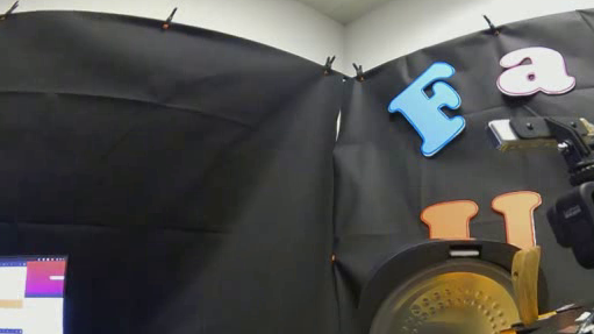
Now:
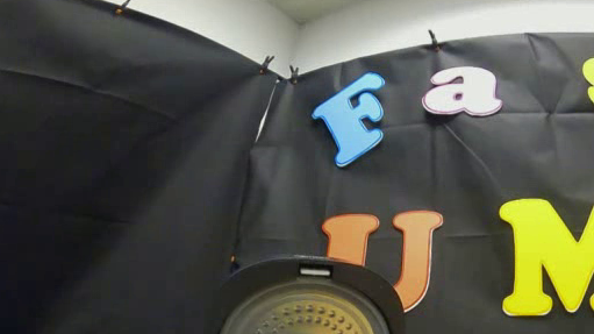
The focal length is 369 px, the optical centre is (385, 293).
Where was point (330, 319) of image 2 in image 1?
[479, 300]
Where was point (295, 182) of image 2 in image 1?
[385, 176]
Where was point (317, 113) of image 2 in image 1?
[393, 107]
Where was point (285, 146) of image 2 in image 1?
[367, 142]
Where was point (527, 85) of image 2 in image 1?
[593, 60]
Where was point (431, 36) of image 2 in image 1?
[487, 21]
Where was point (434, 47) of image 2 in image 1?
[493, 31]
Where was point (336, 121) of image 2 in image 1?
[414, 113]
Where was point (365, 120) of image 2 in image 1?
[444, 109]
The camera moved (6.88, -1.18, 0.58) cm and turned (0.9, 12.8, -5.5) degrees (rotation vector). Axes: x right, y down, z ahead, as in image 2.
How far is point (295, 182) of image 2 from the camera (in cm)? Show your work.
In image 1: (385, 176)
Lens distortion: too large to triangulate
Depth by eye ≈ 100.6 cm
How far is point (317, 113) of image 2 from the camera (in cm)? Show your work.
In image 1: (393, 107)
Lens distortion: too large to triangulate
Depth by eye ≈ 101.4 cm
